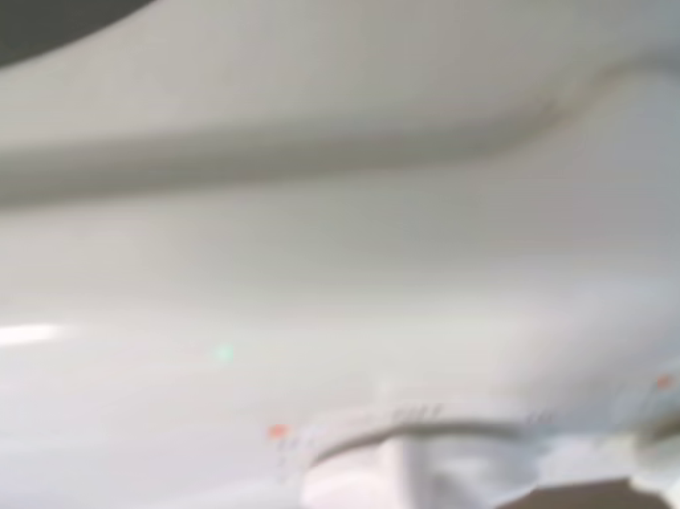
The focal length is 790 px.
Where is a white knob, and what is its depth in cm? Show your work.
Location: (428, 492)
Edges: (304, 492), (528, 492)
Span in pixels = 528 - 304 = 224 px
Real span ≈ 4.6 cm
Distance from the camera = focal length * real span / span in pixels = 790 * 4.6 / 224 = 16.2 cm
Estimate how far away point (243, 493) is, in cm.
18.6
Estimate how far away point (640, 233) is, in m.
0.12
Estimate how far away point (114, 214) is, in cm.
11.5
